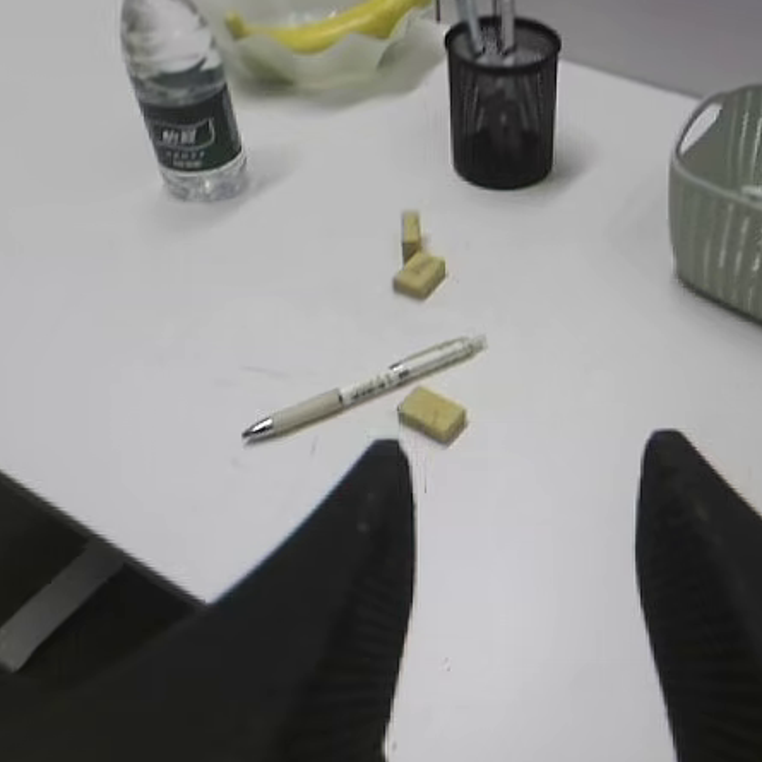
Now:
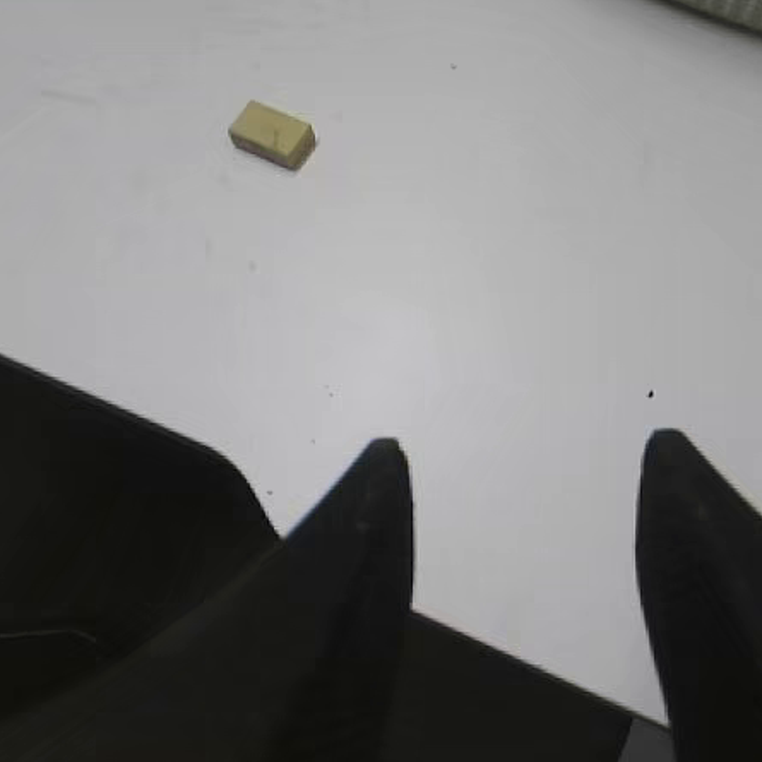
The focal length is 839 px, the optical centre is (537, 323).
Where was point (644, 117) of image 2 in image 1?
[758, 426]
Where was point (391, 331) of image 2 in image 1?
[516, 601]
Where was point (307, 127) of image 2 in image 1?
[462, 410]
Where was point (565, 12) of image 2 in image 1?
[688, 333]
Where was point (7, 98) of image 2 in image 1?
[223, 370]
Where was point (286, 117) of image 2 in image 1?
[446, 401]
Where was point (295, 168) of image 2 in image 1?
[448, 442]
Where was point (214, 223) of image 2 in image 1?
hidden
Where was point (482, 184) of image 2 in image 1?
[608, 472]
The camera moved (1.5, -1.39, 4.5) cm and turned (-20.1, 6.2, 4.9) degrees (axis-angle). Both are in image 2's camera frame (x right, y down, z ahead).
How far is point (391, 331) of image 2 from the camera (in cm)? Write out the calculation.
Same point in image 1: (516, 601)
Lens distortion: small
With the camera's turn undone = (516, 601) rotated by (20.1, -6.2, -4.9) degrees = (438, 303)
Shift in x = 438 − 391 = 47 px
Pixels from centre = 438 − 537 = -99 px
Depth = (focal length × move right − pixels from centre × move ahead) / shift = (839 × 1.5 − (-99) × 4.5) / 47 = (1258.5 − (-445.5)) / 47 = 1704 / 47 = 36.3 cm
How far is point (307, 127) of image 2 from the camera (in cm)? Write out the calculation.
Same point in image 1: (462, 410)
Lens distortion: small
With the camera's turn undone = (462, 410) rotated by (20.1, -6.2, -4.9) degrees = (360, 121)
Shift in x = 360 − 307 = 53 px
Pixels from centre = 360 − 537 = -177 px
Depth = (focal length × move right − pixels from centre × move ahead) / shift = (839 × 1.5 − (-177) × 4.5) / 53 = (1258.5 − (-796.5)) / 53 = 2055 / 53 = 38.8 cm
